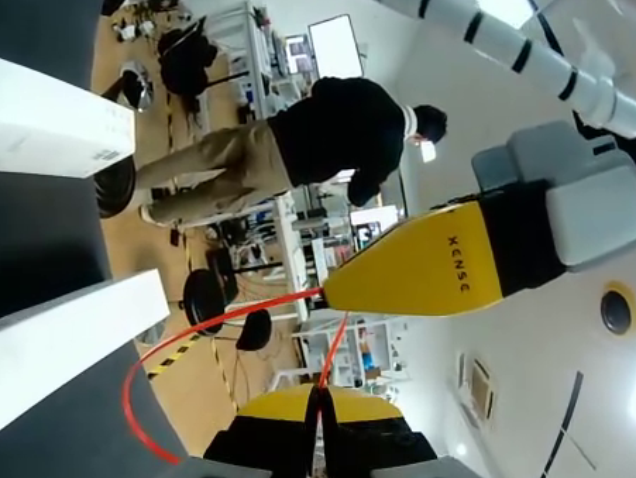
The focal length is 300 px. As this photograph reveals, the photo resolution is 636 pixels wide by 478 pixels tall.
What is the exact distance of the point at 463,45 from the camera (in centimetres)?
234.8

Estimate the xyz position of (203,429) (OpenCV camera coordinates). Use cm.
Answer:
(-75.4, 122.7, 154.5)

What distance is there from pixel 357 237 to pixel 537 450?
2.70 metres

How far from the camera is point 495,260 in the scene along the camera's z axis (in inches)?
2.55

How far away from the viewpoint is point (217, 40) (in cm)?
208.6

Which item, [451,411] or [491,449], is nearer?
[491,449]

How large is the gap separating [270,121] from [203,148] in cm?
34.4

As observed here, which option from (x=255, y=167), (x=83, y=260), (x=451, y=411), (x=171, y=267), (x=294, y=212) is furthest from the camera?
(x=451, y=411)

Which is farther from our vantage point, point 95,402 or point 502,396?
point 502,396

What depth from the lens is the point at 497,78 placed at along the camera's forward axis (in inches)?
78.22

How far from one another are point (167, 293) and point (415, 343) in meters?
4.13

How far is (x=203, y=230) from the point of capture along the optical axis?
7.417 ft

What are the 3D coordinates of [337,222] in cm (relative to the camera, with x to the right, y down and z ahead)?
(19.1, -16.5, 288.5)

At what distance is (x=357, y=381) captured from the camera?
4.44m

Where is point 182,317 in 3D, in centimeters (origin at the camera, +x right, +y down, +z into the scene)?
(-86.9, 49.4, 171.5)

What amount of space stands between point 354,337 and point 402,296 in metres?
4.55

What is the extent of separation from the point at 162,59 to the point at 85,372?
161.8cm

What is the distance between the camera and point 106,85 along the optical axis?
1.19 m

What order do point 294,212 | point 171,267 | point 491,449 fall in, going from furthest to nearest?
point 491,449, point 294,212, point 171,267

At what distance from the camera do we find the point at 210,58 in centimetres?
150.2

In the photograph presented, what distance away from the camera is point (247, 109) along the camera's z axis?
3728mm

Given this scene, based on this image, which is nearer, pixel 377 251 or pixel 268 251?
pixel 377 251

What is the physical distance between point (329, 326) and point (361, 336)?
53.7cm
